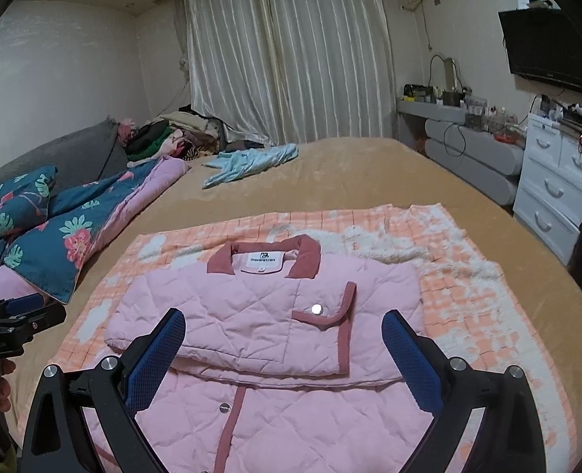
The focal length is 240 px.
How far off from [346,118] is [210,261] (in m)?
2.490

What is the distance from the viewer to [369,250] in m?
0.497

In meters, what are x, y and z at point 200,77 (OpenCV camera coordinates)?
(-0.973, -1.748, 2.106)

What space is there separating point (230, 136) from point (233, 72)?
0.755 meters

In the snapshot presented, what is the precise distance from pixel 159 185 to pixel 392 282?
3.967 ft

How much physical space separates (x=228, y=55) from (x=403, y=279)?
9.030 feet

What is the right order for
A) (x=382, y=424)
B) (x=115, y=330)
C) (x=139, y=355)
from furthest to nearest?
(x=115, y=330), (x=382, y=424), (x=139, y=355)

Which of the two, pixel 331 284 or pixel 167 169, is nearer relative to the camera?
pixel 331 284

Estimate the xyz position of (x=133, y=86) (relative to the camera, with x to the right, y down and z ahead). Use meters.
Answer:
(-1.819, -1.791, 1.998)

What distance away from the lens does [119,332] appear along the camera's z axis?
11.98 inches

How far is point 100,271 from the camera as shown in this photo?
1.971 ft

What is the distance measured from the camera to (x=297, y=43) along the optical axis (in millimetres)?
1969

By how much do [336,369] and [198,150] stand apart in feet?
7.212

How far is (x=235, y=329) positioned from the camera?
0.298 m

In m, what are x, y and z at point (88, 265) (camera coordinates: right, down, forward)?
(-0.725, 0.096, 0.645)

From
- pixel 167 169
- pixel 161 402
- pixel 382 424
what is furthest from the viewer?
pixel 167 169

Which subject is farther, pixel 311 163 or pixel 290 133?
pixel 290 133

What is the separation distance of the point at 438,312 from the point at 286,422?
0.285 m

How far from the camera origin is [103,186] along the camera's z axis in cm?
95.0

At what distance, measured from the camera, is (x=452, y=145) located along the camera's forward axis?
147.0 cm

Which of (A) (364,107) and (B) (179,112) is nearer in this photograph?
(B) (179,112)

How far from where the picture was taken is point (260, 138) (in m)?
2.413

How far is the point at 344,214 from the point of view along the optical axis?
0.616m
